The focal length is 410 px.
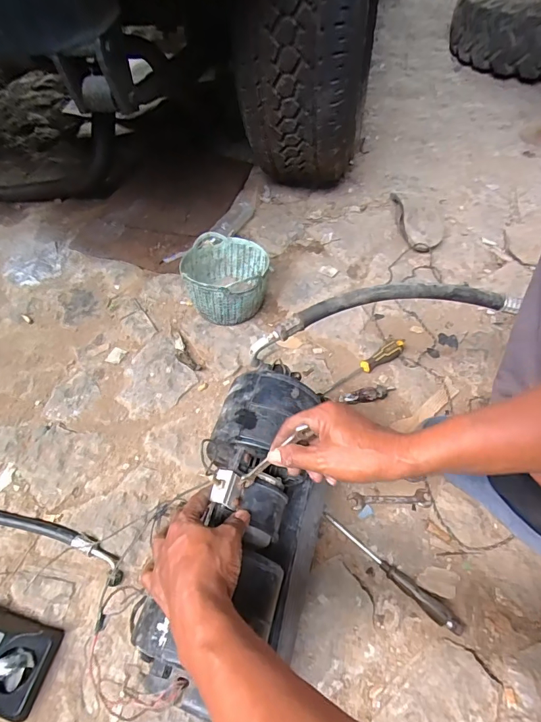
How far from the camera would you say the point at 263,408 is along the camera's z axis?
486 mm

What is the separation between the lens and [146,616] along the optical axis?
0.385 m

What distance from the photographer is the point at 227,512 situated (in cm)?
43.0

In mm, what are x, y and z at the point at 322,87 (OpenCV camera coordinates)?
(101, -524, 784)

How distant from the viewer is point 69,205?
1.166 meters

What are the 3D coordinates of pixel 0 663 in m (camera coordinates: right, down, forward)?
(-0.349, 0.392, 0.529)

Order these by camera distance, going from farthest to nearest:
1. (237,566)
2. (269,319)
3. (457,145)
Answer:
(457,145), (269,319), (237,566)

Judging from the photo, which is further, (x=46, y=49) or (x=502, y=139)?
(x=502, y=139)

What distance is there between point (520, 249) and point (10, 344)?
48.69 inches

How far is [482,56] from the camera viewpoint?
1.578m

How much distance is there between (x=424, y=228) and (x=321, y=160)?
0.319m

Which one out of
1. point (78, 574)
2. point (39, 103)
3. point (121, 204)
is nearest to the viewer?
point (78, 574)

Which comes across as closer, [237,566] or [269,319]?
[237,566]

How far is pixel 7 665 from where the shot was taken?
0.530m

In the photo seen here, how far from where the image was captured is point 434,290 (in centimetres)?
56.2

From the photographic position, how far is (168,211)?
3.824ft

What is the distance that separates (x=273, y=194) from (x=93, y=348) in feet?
2.228

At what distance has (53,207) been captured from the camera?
116.4 cm

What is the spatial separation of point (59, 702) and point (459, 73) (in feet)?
7.356

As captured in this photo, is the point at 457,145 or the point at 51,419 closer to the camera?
the point at 51,419

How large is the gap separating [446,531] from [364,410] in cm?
25.4

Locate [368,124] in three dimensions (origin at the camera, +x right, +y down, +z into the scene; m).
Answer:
(0.347, -0.834, 1.438)

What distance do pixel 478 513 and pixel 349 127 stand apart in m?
0.820
